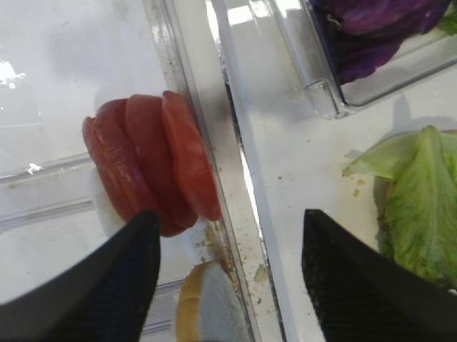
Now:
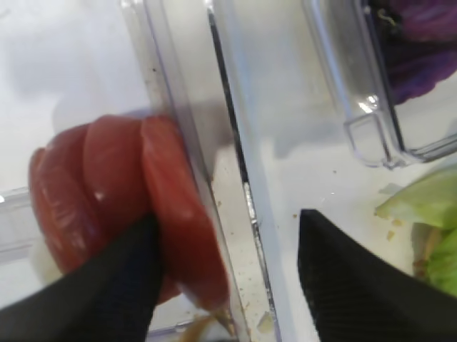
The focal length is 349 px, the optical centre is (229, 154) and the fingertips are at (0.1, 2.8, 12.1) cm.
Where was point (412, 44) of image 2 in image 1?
[354, 39]
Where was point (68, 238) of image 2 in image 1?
[117, 165]
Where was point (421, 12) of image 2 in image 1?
[355, 15]
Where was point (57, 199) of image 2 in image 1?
[109, 139]
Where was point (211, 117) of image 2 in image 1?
[212, 99]
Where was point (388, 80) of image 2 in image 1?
[333, 62]
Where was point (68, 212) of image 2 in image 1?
[117, 148]
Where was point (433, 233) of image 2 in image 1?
[388, 186]
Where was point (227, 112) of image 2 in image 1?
[224, 87]
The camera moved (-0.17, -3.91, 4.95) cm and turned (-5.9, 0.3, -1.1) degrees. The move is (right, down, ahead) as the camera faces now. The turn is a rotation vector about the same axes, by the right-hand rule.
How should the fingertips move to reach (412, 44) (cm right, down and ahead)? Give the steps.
Match in image 1: (354, 39)
Lens distortion: small
With the camera's turn undone = (354, 39) rotated by (5.9, -0.3, 1.1) degrees = (360, 0)
Shift in x = 360 - 412 = -52 px
Pixels from centre = 360 - 229 = 131 px
Depth = (focal length · move right - pixels from centre · move ahead) / shift = (349 · (-0.17) - 131 · 4.95) / (-52) = (-59.33 - 648.45) / (-52) = -707.78 / (-52) = 13.6 cm
Right of the camera = (x - centre x) · depth / focal length = (412 - 229) · 13.6 / 349 = 7.1 cm
Down from the camera = (y - centre y) · depth / focal length = (44 - 154) · 13.6 / 349 = -4.3 cm
Offset = (right, down, depth) - fingertips = (7.1, -4.3, 13.6) - (0.1, 2.8, 12.1) = (7.0, -7.1, 1.5) cm
Between the fingers? no
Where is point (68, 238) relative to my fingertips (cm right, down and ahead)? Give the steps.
Match in image 1: (117, 165)
Lens distortion: small
With the camera's turn undone = (117, 165) rotated by (5.9, -0.3, 1.1) degrees = (115, 127)
Shift in y = 127 - 238 = -111 px
Pixels from centre = 127 - 154 = -27 px
Depth = (focal length · move down - pixels from centre · move ahead) / shift = (349 · (-3.91) - (-27) · 4.95) / (-111) = (-1364.59 - (-133.65)) / (-111) = -1230.94 / (-111) = 11.1 cm
Right of the camera = (x - centre x) · depth / focal length = (68 - 229) · 11.1 / 349 = -5.1 cm
Down from the camera = (y - centre y) · depth / focal length = (238 - 154) · 11.1 / 349 = 2.7 cm
Offset = (right, down, depth) - fingertips = (-5.1, 2.7, 11.1) - (0.1, 2.8, 12.1) = (-5.2, -0.1, -1.0) cm
Between the fingers? no
